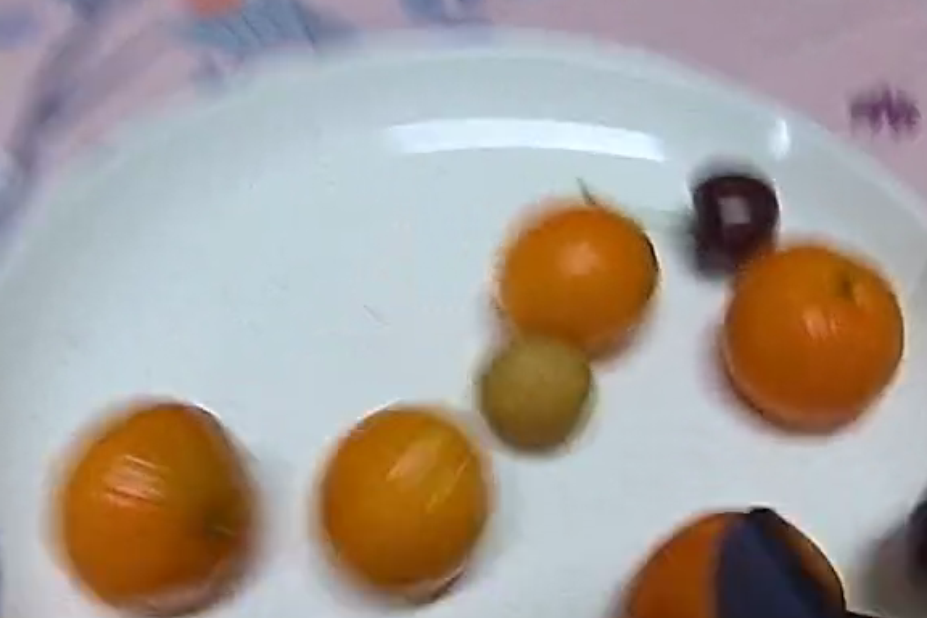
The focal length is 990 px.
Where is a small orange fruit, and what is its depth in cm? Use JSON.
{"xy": [153, 496], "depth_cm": 17.4}
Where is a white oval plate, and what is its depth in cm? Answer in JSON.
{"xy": [279, 256], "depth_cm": 26.7}
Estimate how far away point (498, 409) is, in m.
0.214
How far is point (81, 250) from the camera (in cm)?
25.0
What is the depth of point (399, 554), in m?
0.176
